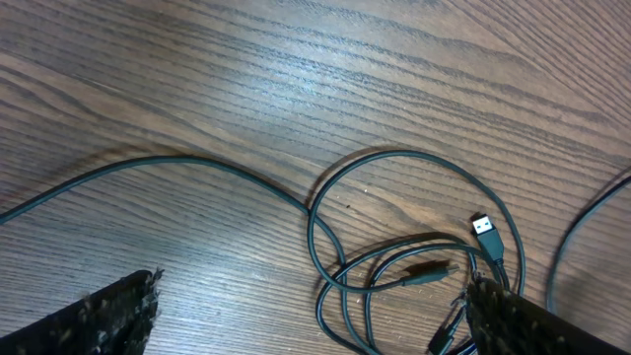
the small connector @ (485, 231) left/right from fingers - right: 13 centimeters
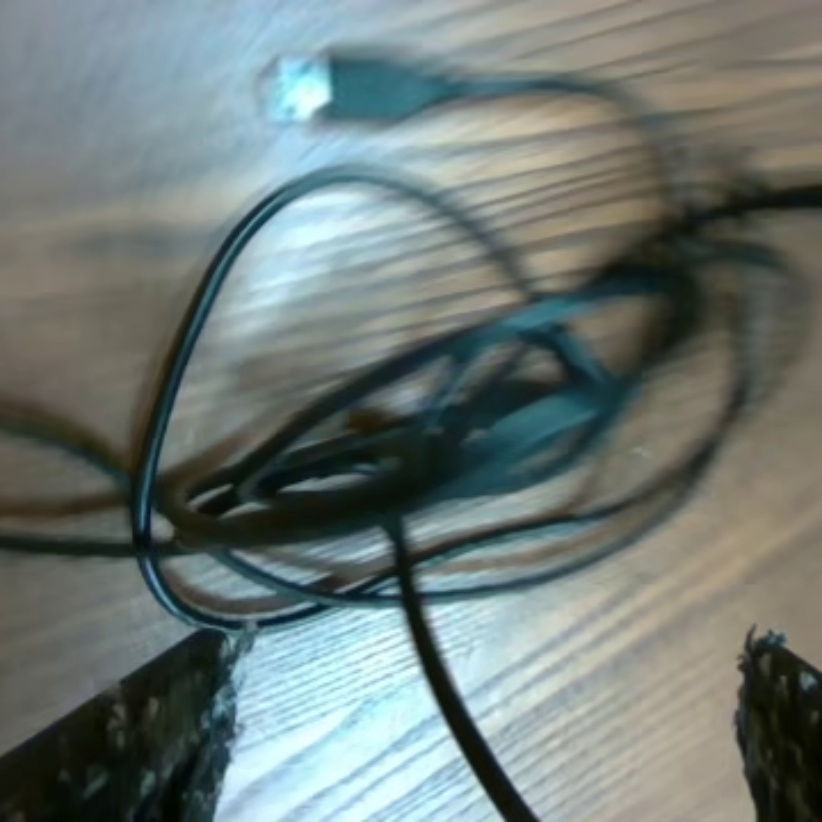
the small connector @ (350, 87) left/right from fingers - left: 4 centimeters
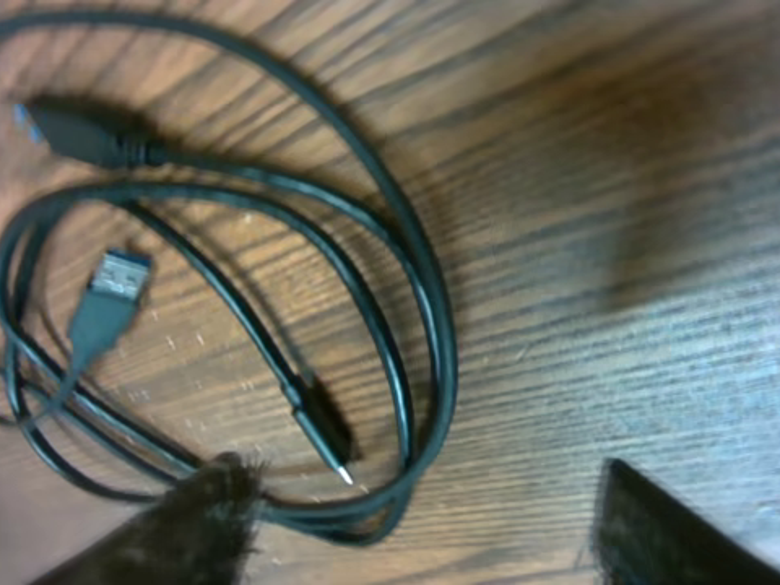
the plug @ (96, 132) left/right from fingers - left: 8 centimeters
